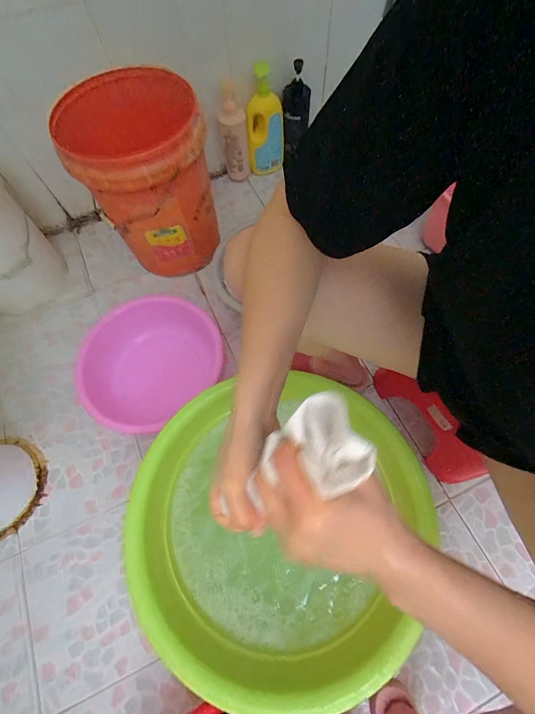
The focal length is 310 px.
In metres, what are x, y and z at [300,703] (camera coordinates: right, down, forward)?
(0.044, 0.468, 0.407)

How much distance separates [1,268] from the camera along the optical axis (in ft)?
2.389

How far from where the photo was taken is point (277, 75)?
3.065ft

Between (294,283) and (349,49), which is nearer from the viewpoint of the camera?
(294,283)

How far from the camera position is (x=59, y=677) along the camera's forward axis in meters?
0.567

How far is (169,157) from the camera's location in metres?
0.608

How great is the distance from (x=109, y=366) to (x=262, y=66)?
3.008 feet

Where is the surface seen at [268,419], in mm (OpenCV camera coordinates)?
(1, 64, 313)

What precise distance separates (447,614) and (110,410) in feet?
2.506

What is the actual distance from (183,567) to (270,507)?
0.427 metres

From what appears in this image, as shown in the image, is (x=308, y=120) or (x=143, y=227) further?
(x=308, y=120)

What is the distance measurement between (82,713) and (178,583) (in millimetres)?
333

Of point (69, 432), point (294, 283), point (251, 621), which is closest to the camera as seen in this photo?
point (294, 283)

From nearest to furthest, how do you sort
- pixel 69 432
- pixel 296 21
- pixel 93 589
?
pixel 93 589 < pixel 69 432 < pixel 296 21

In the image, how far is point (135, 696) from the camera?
0.556 meters

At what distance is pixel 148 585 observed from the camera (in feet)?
1.566

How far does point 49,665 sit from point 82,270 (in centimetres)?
91.0

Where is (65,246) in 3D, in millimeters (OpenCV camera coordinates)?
(-613, -334, 954)

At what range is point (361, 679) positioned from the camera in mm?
417

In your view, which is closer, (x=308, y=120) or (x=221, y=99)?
(x=221, y=99)

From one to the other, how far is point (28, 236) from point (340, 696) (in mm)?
1068

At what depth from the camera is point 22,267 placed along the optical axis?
0.760 m

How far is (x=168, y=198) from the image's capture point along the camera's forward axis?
26.69 inches
